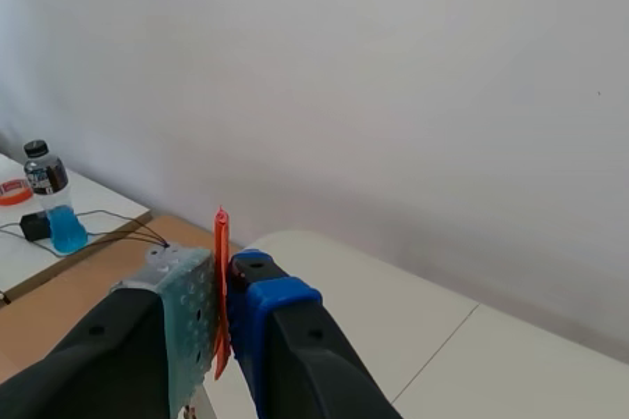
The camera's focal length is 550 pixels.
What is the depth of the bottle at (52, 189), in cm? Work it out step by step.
Real size ≈ 22.9 cm
Endpoints: (33, 140), (76, 251)
Size in pixels = √((76 - 33)² + (251 - 140)²) = 119 px
Depth = focal length × real size / size in pixels = 550 × 22.9 / 119 = 105.8 cm
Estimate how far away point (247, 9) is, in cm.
75.2
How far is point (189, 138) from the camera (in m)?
0.992
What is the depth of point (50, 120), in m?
1.340
